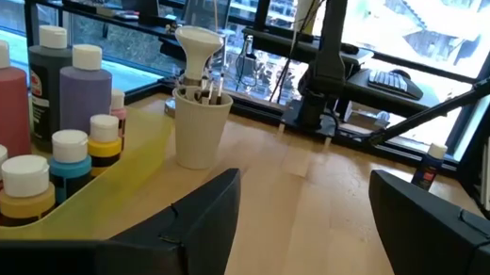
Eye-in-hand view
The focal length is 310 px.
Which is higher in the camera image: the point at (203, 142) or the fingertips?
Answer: The point at (203, 142)
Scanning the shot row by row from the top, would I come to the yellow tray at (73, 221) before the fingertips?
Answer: No
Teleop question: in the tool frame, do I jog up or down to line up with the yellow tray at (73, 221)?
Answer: Down
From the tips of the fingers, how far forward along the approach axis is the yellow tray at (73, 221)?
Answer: 12.2 cm
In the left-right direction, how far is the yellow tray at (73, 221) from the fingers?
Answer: Left: 18.7 cm
